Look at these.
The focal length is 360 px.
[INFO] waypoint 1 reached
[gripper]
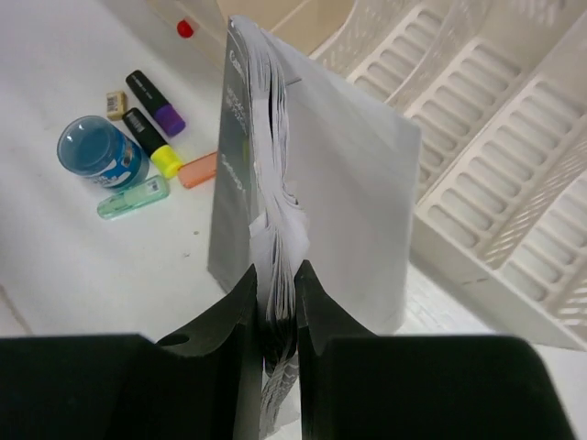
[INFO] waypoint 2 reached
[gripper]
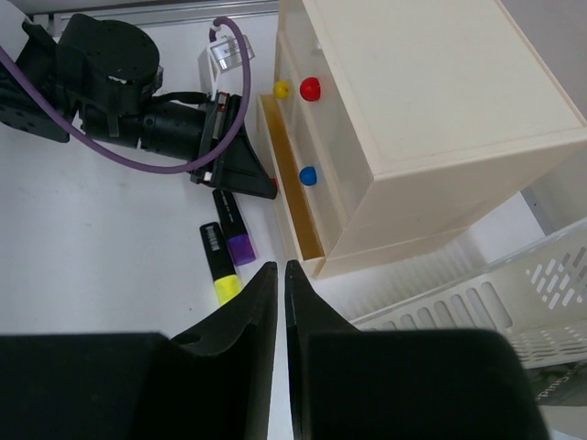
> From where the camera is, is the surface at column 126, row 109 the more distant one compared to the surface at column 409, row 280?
No.
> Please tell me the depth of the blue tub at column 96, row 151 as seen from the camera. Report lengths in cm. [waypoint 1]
The blue tub at column 96, row 151 is at a depth of 36.5 cm.
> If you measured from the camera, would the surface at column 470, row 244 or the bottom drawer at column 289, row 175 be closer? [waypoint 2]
When the surface at column 470, row 244 and the bottom drawer at column 289, row 175 are compared by distance to the camera, the closer is the bottom drawer at column 289, row 175.
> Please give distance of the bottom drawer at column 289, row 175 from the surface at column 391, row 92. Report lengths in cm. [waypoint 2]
The surface at column 391, row 92 lies at a distance from the bottom drawer at column 289, row 175 of about 18.2 cm.
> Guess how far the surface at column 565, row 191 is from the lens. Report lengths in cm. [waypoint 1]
The camera sees the surface at column 565, row 191 at a depth of 36.2 cm.
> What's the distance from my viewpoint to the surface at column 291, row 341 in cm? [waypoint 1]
The camera's distance to the surface at column 291, row 341 comes out to 11.4 cm.
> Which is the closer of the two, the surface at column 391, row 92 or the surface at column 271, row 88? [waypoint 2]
Comparing the surface at column 391, row 92 and the surface at column 271, row 88, the smaller distance from the camera belongs to the surface at column 391, row 92.
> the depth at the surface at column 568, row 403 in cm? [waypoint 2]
The estimated depth of the surface at column 568, row 403 from the camera is 21.2 cm.
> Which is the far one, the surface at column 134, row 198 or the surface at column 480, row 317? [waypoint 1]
Of the surface at column 134, row 198 and the surface at column 480, row 317, the camera is farther from the surface at column 134, row 198.
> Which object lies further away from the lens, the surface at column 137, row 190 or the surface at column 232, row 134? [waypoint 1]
Of the surface at column 137, row 190 and the surface at column 232, row 134, the more remote from the camera is the surface at column 137, row 190.
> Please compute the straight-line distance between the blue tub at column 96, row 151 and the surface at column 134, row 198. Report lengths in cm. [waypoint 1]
The blue tub at column 96, row 151 and the surface at column 134, row 198 are 6.6 cm apart.
